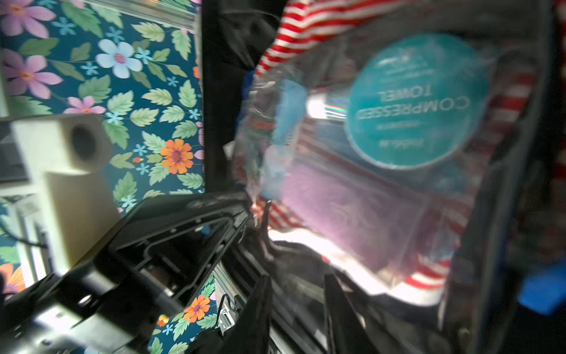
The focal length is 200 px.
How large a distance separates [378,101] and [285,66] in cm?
10.9

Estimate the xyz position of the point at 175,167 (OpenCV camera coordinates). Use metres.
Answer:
(-0.392, -0.012, 0.649)

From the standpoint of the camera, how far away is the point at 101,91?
1.704 feet

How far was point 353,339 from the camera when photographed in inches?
2.55

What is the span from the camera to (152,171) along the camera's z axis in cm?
60.9

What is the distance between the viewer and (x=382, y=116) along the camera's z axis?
0.329 feet

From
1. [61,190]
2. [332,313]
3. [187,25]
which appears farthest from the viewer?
[187,25]

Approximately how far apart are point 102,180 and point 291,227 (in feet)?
0.46

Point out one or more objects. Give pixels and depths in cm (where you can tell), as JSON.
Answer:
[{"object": "pouch", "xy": [367, 171]}, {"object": "teal compressed-towel puck", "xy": [416, 101], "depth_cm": 9.2}]

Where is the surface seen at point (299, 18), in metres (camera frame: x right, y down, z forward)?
(0.003, -0.125, 0.173)

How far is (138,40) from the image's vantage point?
556 millimetres

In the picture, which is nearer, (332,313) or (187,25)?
(332,313)

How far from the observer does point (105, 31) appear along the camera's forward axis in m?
0.51

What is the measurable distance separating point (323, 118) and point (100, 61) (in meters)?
0.68

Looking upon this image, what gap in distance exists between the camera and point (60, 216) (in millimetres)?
109

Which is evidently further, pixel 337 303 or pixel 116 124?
pixel 116 124

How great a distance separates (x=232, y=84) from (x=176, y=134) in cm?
50.8

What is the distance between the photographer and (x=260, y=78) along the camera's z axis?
19.5 centimetres
